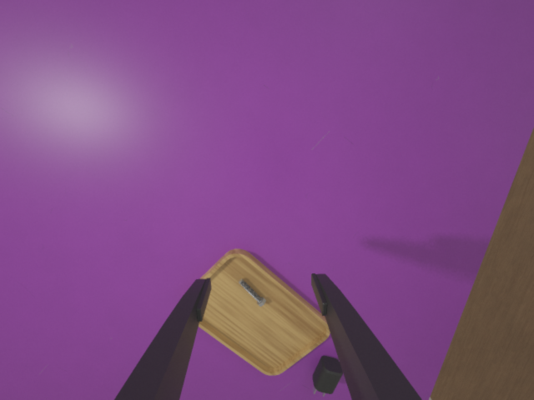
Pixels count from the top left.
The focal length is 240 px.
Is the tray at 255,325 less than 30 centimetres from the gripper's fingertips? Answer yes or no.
yes

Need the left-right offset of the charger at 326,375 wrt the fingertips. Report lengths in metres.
right 0.078 metres

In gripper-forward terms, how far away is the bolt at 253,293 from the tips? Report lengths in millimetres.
about 111 millimetres

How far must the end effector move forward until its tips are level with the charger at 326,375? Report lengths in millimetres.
about 95 millimetres

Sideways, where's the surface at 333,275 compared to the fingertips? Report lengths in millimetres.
right 83 millimetres

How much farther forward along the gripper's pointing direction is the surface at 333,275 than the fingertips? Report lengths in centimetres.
about 11.6 centimetres

